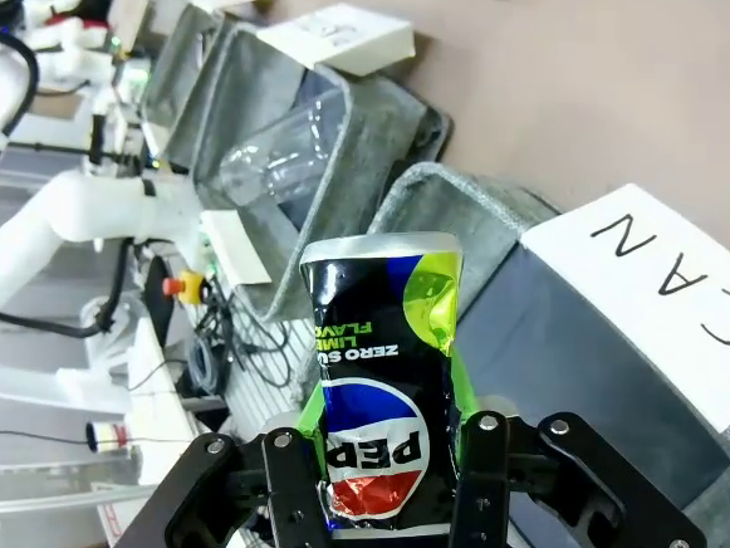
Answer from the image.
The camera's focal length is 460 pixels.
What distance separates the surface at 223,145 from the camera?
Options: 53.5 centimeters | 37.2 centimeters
53.5 centimeters
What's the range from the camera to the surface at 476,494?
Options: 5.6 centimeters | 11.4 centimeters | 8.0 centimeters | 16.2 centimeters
8.0 centimeters
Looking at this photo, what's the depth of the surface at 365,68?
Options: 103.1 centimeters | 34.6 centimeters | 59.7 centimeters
34.6 centimeters
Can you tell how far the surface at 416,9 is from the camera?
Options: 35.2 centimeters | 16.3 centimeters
35.2 centimeters
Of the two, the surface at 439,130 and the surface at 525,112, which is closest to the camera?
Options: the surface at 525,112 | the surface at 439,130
the surface at 525,112
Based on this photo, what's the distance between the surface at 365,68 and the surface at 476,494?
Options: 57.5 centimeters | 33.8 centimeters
33.8 centimeters
